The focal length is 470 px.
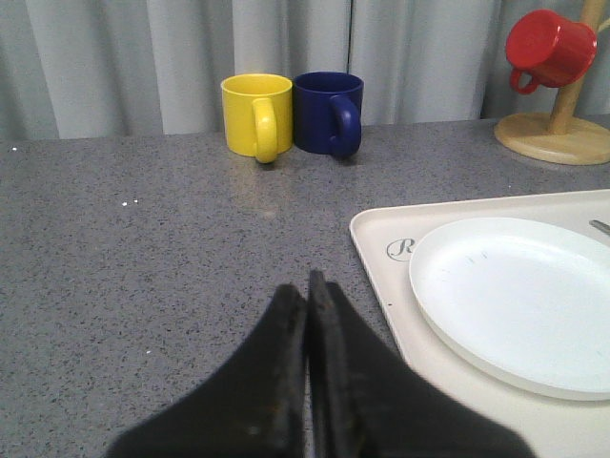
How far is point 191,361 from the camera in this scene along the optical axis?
0.32 m

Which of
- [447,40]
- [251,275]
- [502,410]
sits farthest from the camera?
[447,40]

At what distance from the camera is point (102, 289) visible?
0.38 metres

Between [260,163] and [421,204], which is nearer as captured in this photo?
[421,204]

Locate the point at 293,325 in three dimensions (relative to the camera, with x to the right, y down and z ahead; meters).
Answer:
(-0.003, 0.024, 0.095)

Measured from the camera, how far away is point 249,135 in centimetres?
56.6

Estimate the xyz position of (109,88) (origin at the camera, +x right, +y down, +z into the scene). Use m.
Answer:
(-0.260, -0.158, 0.621)

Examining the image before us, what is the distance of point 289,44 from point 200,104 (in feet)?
0.47

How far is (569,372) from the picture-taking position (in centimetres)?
30.5

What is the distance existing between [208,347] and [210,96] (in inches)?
16.02

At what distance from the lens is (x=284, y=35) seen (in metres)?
0.62

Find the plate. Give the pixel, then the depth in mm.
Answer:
[515, 296], 366 mm

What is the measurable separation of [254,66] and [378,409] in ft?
1.97

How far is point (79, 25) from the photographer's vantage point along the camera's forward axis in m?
0.57

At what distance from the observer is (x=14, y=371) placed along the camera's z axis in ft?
1.01

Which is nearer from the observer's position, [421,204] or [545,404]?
[545,404]

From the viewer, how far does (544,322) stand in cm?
34.2

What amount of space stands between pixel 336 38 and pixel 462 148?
21.6 cm
